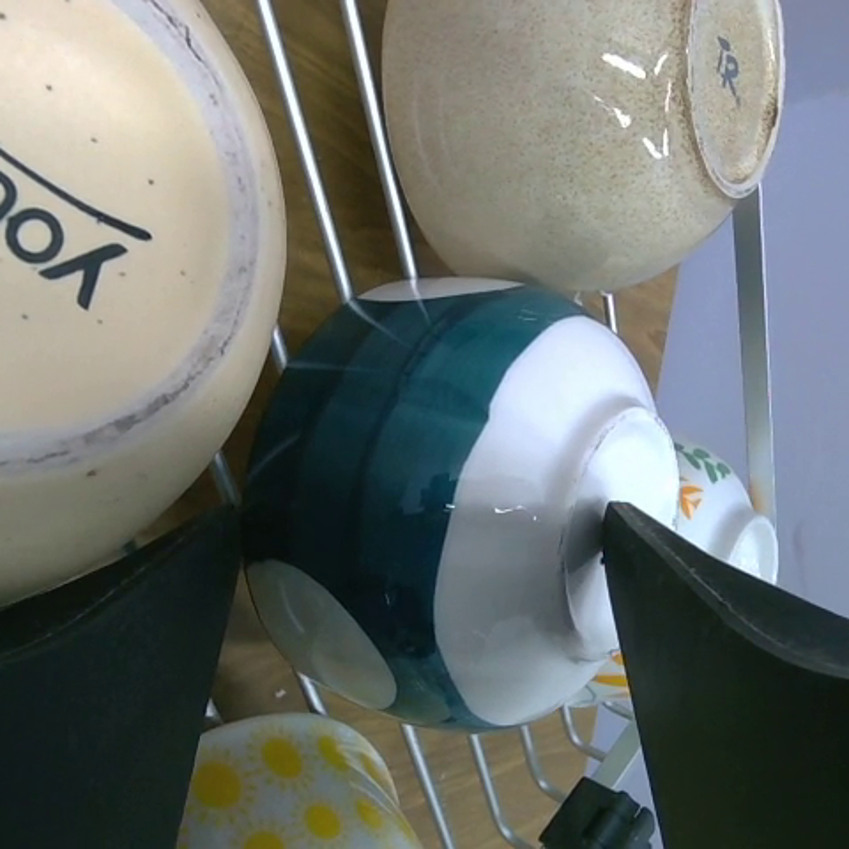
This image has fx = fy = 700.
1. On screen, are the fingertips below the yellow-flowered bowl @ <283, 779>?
No.
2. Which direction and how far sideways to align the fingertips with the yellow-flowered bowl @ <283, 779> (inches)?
1.1 in to the left to line up with the yellow-flowered bowl @ <283, 779>.
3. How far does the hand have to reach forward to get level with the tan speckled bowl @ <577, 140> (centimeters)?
Roughly 6.3 cm ahead of the tips.
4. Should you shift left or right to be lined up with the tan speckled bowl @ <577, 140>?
From what I can see, right.
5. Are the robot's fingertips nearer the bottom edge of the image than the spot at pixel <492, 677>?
No.
